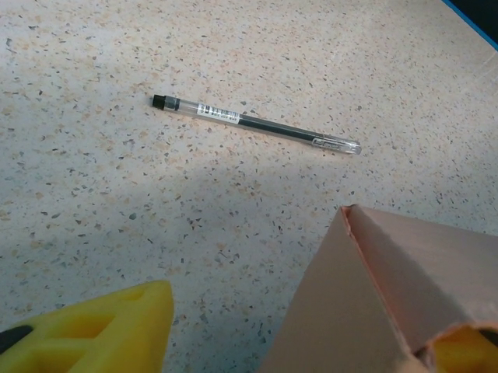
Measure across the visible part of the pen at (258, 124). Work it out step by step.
Actual size ≈ 14.3 cm
Endpoints: (151, 99), (360, 149)
Size in pixels = √((360 − 151)² + (149 − 99)²) = 215 px
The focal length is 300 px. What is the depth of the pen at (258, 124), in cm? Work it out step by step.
Depth = focal length × actual size / size in pixels = 300 × 14.3 / 215 = 20.0 cm
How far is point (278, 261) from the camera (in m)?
0.16
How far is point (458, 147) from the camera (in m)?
0.28
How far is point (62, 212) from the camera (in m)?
0.13
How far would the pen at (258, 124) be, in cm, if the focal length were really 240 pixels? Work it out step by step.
Depth = focal length × actual size / size in pixels = 240 × 14.3 / 215 = 16.0 cm
